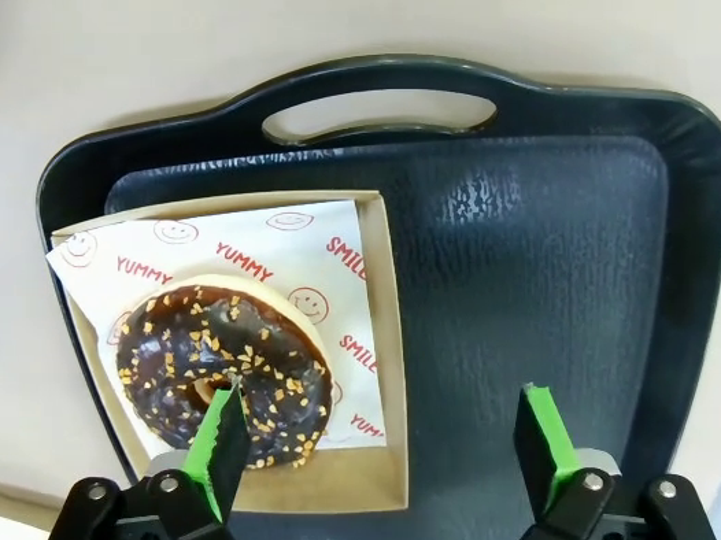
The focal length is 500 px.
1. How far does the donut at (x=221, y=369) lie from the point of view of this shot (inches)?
6.9 in
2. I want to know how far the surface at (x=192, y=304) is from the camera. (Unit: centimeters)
17.4 cm
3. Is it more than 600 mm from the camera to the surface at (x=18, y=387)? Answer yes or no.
no
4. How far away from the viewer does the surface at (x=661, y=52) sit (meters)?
0.169 m
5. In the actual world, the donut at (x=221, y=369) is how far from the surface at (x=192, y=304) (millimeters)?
26 mm
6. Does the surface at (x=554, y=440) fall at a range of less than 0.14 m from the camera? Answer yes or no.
yes
